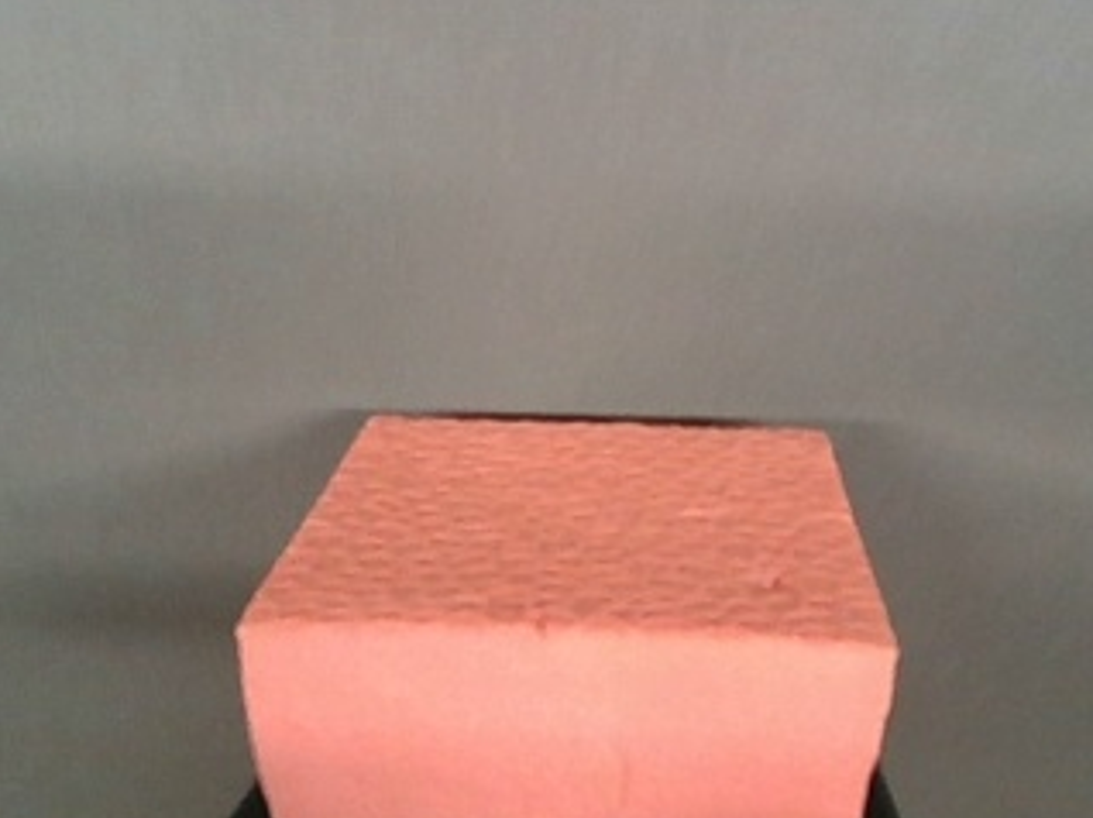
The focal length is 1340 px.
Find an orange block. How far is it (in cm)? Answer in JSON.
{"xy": [568, 665], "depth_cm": 12.3}
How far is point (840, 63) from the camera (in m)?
0.17
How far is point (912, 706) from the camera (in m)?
0.19
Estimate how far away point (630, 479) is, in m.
0.16
